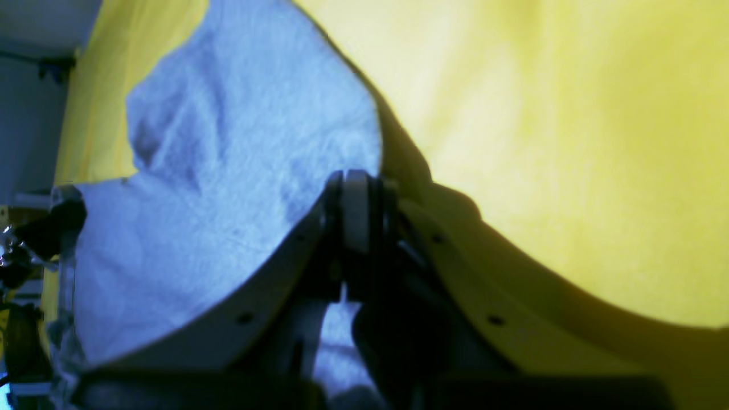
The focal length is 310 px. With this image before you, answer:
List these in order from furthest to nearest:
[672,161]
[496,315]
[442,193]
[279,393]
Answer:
1. [442,193]
2. [672,161]
3. [496,315]
4. [279,393]

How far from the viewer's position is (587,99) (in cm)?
9.5

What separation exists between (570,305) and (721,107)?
0.06 m

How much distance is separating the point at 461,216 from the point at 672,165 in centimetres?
6.0

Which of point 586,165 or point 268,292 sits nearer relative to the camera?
point 268,292

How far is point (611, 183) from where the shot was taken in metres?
0.09

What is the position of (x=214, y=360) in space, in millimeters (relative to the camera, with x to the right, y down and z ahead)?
(-23, 24, 48)

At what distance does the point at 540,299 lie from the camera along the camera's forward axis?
0.10 meters

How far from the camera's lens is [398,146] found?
13.6 cm

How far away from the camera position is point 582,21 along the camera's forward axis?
0.10m

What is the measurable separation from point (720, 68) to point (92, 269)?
548 millimetres

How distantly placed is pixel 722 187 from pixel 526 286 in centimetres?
5.4

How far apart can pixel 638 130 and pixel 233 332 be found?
113mm

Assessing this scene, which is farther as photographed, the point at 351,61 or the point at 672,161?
the point at 351,61

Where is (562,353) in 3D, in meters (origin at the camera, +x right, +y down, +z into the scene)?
(0.032, 0.024, 0.050)

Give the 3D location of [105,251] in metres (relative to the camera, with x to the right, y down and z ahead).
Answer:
(-0.304, 0.054, 0.362)

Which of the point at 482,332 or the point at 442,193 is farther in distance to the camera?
the point at 442,193

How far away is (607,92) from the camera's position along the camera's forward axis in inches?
3.61

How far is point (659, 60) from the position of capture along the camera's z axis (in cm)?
8.5

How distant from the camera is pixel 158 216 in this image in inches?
10.26

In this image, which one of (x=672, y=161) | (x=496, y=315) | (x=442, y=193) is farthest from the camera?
(x=442, y=193)

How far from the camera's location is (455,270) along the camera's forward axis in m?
0.07

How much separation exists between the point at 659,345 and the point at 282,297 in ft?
0.32
